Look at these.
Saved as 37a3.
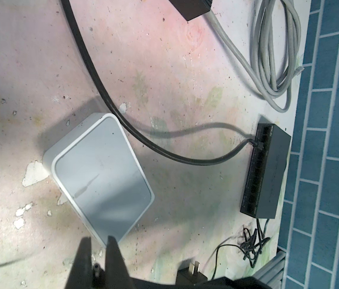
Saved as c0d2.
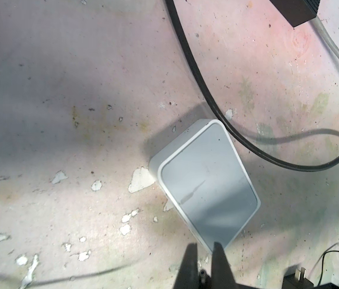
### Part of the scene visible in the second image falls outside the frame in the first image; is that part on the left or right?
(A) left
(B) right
A

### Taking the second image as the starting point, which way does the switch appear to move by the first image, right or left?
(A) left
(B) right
A

